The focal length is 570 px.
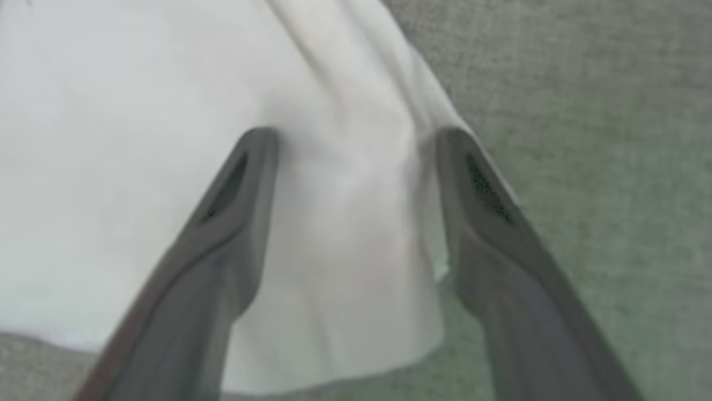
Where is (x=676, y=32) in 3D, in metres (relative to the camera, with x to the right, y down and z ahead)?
(0.055, -0.029, 0.094)

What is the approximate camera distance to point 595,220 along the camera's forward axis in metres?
0.100

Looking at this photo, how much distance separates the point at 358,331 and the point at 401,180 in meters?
0.030

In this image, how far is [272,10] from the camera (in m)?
0.098

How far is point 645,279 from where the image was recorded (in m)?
0.101

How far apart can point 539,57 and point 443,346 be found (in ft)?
0.185

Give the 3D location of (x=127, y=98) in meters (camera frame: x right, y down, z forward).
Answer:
(-0.044, -0.019, 0.106)

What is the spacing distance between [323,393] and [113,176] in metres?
0.058

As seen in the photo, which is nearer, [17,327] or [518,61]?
[518,61]

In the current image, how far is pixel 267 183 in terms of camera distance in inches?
3.73

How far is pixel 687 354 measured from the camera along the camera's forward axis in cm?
10.1

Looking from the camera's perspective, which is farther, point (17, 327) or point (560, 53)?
point (17, 327)

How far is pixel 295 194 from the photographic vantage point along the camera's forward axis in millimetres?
105

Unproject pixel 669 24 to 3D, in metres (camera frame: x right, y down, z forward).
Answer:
(0.054, -0.030, 0.094)

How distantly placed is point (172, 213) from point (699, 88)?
98 mm

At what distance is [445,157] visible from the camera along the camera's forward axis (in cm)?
9.2

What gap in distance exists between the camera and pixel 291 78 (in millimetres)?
99

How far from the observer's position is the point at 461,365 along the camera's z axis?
0.110 meters
